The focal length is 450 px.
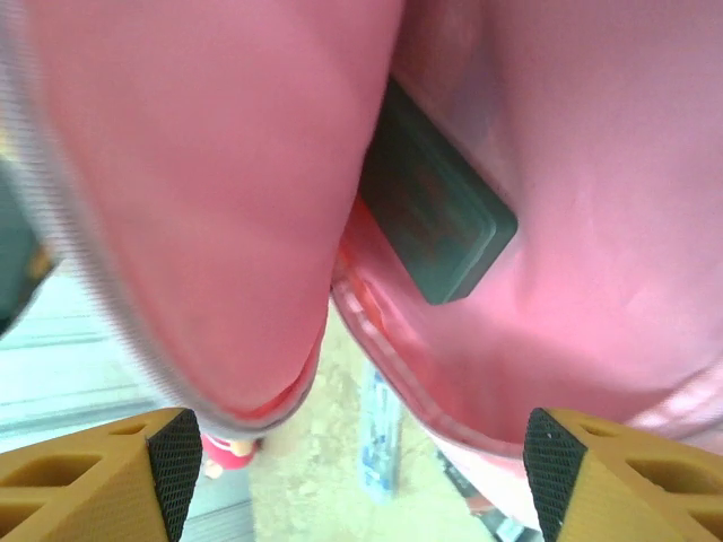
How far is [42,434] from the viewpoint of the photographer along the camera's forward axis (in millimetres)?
598

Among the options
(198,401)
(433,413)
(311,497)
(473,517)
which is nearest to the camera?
(198,401)

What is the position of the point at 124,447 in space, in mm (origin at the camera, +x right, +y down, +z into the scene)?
(-38, 29, 72)

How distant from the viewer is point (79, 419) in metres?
0.624

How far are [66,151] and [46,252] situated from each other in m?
0.036

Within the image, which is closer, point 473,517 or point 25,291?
point 25,291

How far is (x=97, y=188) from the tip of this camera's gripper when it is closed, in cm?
8.1

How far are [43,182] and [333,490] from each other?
460mm

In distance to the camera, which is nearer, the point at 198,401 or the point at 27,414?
the point at 198,401

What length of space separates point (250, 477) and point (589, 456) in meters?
0.690

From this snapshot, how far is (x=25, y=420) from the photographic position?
0.591m

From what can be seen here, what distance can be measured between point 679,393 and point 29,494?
0.591 feet

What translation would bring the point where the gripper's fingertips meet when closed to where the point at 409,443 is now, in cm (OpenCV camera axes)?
(4.2, 11.3, 27.9)

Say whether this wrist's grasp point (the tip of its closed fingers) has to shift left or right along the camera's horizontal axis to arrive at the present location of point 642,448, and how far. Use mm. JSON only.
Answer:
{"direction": "right", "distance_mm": 45}

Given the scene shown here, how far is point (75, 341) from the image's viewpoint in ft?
2.119

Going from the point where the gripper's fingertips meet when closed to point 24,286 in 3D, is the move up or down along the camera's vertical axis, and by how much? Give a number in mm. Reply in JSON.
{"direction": "up", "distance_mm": 29}

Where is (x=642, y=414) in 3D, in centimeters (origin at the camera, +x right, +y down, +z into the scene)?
(10.2, 5.3, 15.8)

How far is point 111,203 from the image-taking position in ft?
0.347

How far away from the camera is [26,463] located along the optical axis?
0.068 metres

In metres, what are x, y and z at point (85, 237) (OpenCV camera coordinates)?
(-0.063, -0.007, 0.102)

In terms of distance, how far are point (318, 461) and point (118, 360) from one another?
370 mm

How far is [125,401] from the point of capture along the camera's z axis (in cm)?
66.2

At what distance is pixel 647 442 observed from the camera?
0.243 ft

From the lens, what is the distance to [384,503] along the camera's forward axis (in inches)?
15.80

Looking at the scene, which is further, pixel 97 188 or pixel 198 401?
pixel 198 401

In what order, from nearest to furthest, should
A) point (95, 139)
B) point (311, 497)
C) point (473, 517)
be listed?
point (95, 139) < point (473, 517) < point (311, 497)

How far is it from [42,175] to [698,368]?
196mm
